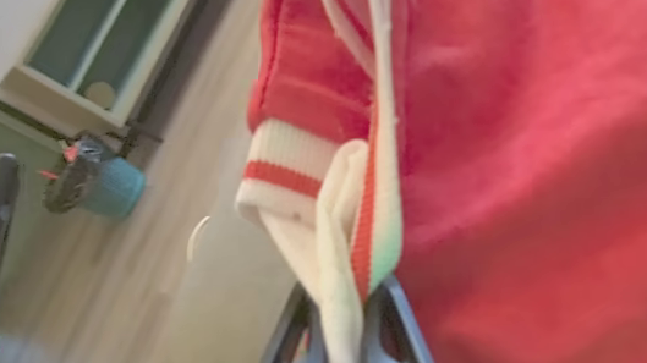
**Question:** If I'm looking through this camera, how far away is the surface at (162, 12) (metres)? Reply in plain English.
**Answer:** 2.31 m from the camera.

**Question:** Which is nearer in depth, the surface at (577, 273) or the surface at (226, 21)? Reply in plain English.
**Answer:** Pretty sure it's the surface at (577, 273).

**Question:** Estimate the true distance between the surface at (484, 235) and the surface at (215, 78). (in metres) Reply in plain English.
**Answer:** It's about 1.95 m.

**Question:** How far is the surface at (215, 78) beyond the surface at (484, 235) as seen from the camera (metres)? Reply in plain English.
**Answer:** The surface at (215, 78) is farther by 1.87 m.

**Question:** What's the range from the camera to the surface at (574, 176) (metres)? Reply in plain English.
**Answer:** Depth: 0.15 m.

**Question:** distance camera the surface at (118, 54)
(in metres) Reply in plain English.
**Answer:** Maybe 2.33 m.

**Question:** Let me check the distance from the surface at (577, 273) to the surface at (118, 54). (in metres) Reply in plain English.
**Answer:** Looks like 2.40 m.

